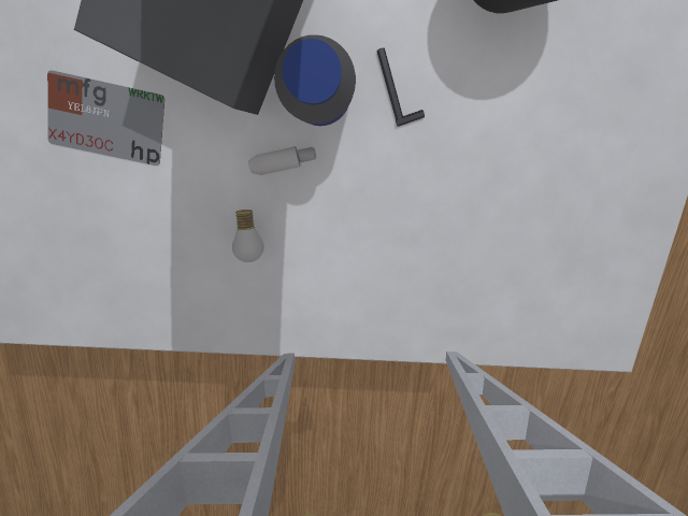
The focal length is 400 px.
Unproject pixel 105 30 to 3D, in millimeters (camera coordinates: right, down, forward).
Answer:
(-131, -126, 219)

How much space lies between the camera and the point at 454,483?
1.34 meters

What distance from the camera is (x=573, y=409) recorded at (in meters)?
1.26

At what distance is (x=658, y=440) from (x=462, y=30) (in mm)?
1585

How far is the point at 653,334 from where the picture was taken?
1.19 meters

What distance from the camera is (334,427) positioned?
1.26 meters

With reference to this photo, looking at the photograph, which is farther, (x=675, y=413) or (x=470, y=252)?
(x=675, y=413)

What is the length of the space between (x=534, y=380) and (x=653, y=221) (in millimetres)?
1030

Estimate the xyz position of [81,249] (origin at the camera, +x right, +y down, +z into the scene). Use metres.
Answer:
(-0.223, -0.007, 0.337)

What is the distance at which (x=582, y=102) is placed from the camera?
1.016ft

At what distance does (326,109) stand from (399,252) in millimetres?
153

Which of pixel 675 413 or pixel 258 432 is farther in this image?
pixel 675 413

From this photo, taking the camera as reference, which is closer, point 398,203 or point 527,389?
point 398,203

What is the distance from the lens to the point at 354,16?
11.38 inches

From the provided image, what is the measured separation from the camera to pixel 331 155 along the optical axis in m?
0.32

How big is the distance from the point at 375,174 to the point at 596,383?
127.2 cm

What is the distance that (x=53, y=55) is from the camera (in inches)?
11.52

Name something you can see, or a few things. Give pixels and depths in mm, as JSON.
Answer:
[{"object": "card", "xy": [104, 118], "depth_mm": 305}, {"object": "bulb", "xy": [246, 238], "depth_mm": 314}, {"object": "bottle", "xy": [315, 80], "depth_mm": 202}, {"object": "plug", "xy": [280, 160], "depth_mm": 302}, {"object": "hex key", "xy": [393, 95], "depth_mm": 300}]
